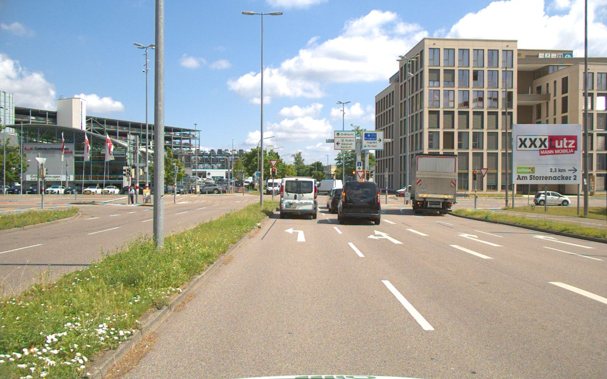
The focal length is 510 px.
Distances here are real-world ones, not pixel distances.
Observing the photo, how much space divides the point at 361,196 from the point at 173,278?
1551 centimetres

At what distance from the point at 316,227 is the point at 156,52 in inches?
480

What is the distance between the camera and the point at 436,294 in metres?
7.45

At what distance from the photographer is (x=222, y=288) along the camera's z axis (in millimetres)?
7600

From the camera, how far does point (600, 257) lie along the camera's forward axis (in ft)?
40.8

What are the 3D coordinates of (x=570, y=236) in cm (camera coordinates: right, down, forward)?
(956, 173, 1860)

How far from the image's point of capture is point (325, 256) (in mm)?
11466

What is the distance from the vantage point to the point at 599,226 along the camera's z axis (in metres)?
21.2

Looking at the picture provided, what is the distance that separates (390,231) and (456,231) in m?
2.89

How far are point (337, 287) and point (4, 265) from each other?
6810 mm

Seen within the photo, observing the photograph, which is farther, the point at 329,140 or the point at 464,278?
the point at 329,140

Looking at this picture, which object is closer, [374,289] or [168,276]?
[168,276]

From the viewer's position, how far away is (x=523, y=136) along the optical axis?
37662 millimetres

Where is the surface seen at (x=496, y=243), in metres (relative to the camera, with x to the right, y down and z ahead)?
(5.81, 1.68, 15.75)

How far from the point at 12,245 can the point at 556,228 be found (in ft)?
62.1

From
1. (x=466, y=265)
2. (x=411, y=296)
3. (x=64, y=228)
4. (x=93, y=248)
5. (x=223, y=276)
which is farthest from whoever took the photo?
(x=64, y=228)

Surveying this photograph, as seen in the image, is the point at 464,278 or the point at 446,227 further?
the point at 446,227

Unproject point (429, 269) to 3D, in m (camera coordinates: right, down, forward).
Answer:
(2.35, 1.54, 9.92)

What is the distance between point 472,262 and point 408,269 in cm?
211

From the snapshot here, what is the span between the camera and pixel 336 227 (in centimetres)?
2033

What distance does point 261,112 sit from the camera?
3301 cm

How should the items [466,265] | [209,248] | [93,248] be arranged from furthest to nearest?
[93,248] → [466,265] → [209,248]

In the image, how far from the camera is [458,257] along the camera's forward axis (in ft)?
39.1
